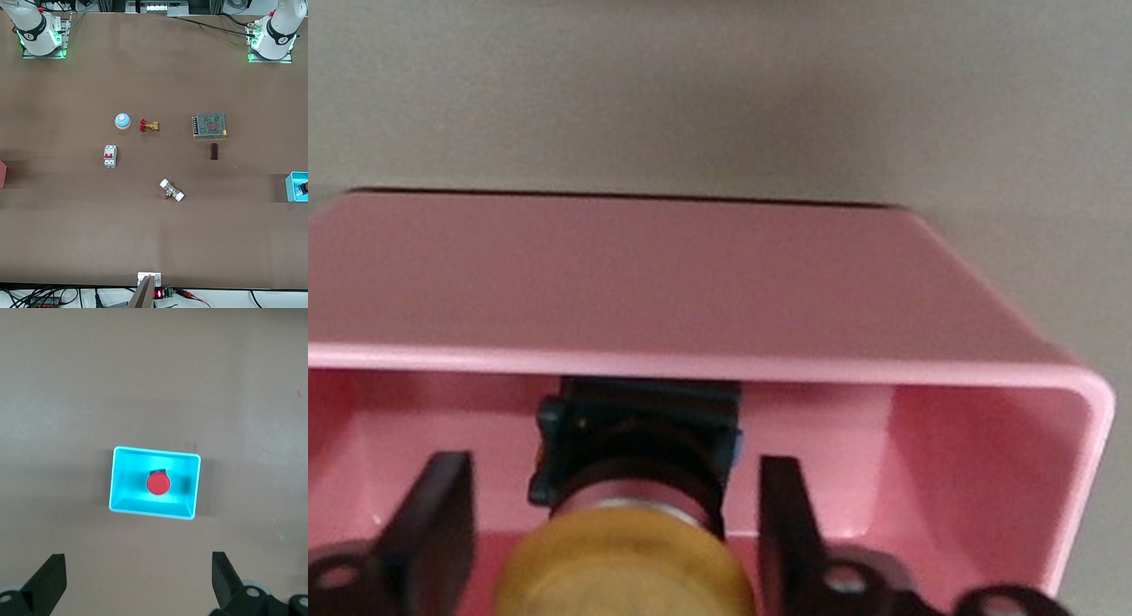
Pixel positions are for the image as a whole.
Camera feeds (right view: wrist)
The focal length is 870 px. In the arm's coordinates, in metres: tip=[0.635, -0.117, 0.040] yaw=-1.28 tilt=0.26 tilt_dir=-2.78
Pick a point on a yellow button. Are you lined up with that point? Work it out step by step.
Yellow button: at (624, 601)
Spot straight below the gripper: (620, 504)
Gap right in the picture ~ 0.002 m
Gap up in the picture ~ 0.015 m, after correcting for the viewing angle (in raw pixels, the point is below the landing spot)
Picture right, in the arm's axes = (cos(yaw), sin(yaw)) = (cos(-1.28), sin(-1.28)) = (0.287, -0.958)
Picture up, in the arm's axes = (-sin(yaw), cos(yaw)) = (0.958, 0.287)
Move = gap right * picture right + gap up * picture up = 0.002 * (0.287, -0.958) + 0.015 * (0.958, 0.287) = (0.015, 0.002) m
Target = tip + move = (0.635, -0.117) + (0.015, 0.002) = (0.650, -0.115) m
Length of the move = sqrt(0.015**2 + 0.002**2) = 0.015 m
Lined up (within 0.02 m)? 0.015 < 0.02, so yes
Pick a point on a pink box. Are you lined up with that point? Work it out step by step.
Pink box: at (631, 286)
Spot straight below the gripper: (620, 504)
Gap right in the picture ~ 0.003 m
Gap up in the picture ~ 0.047 m
Picture right, in the arm's axes = (cos(yaw), sin(yaw)) = (cos(-1.28), sin(-1.28)) = (0.287, -0.958)
Picture up, in the arm's axes = (-sin(yaw), cos(yaw)) = (0.958, 0.287)
Move = gap right * picture right + gap up * picture up = 0.003 * (0.287, -0.958) + 0.047 * (0.958, 0.287) = (0.046, 0.011) m
Target = tip + move = (0.635, -0.117) + (0.046, 0.011) = (0.681, -0.106) m
Length of the move = sqrt(0.046**2 + 0.011**2) = 0.047 m
Lined up (within 0.02 m)? 0.047 >= 0.02, so no
